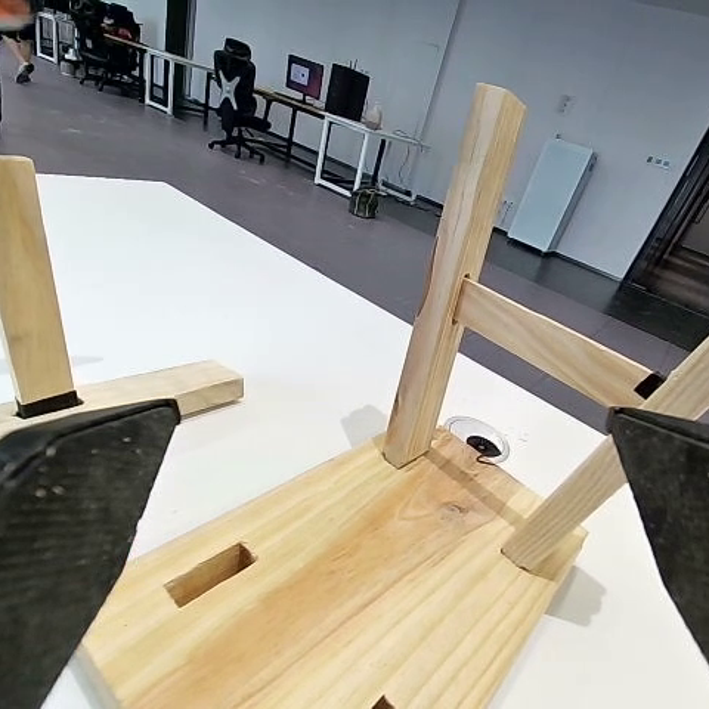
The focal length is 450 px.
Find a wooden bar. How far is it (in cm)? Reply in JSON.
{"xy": [495, 121], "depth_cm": 21.5}
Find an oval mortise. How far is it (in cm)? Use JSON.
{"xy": [229, 562], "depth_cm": 20.4}
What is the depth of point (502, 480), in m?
0.306
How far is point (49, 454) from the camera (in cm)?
6.0
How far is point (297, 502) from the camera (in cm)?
23.7
